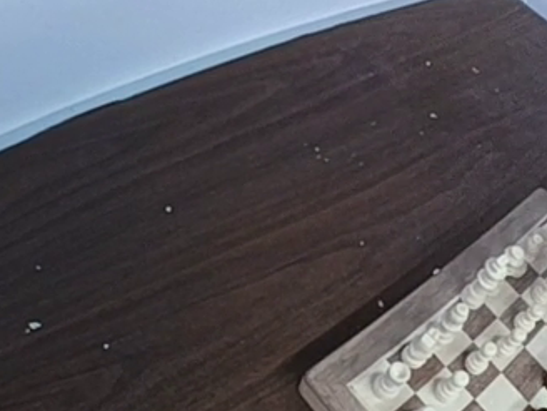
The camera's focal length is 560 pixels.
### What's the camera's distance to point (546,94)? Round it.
0.60 m

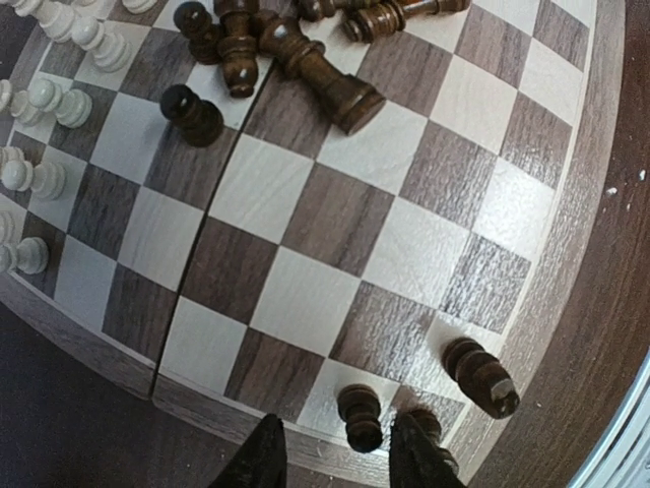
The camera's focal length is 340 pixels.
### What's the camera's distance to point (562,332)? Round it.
0.15 m

